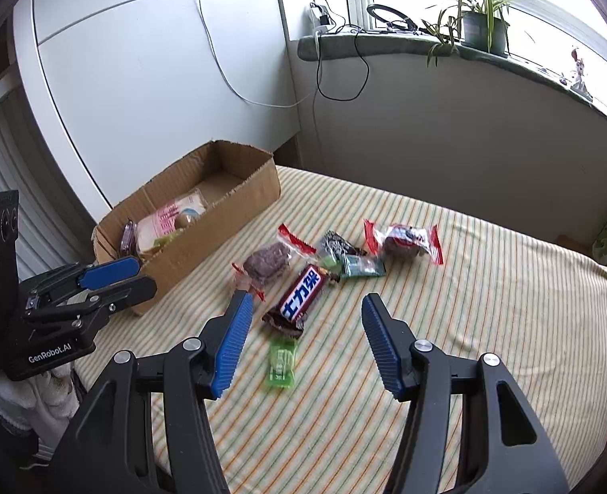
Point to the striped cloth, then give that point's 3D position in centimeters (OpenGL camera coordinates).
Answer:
(484,302), at (18.2, -5.9, -19.7)

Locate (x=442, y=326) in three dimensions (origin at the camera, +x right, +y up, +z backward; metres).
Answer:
(0.128, -0.074, -0.194)

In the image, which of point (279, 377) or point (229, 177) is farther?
point (229, 177)

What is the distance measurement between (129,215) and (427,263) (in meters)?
0.42

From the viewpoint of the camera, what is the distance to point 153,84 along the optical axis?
0.31 m

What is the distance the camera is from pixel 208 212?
248 mm

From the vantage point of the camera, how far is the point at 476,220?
0.26m

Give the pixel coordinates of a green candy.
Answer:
(282, 362)

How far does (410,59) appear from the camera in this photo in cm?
42.1

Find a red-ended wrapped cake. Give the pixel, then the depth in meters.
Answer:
(402, 238), 0.229 meters

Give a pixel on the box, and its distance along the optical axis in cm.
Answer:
[208,230], 26.2 cm

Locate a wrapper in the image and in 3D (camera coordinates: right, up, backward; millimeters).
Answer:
[266, 266], at (-35, -18, -231)

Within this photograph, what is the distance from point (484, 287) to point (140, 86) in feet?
1.91

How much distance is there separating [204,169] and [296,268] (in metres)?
0.26

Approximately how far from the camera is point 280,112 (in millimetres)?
649

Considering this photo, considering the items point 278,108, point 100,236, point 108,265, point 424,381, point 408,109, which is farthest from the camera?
point 278,108

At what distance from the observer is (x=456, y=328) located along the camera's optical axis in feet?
0.62

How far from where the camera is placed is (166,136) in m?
0.39

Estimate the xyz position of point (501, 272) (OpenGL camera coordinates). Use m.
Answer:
(0.221, -0.032, -0.210)

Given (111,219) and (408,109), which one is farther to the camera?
(408,109)

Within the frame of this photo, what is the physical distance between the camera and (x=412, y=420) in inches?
1.86

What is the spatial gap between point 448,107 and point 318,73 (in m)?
0.36
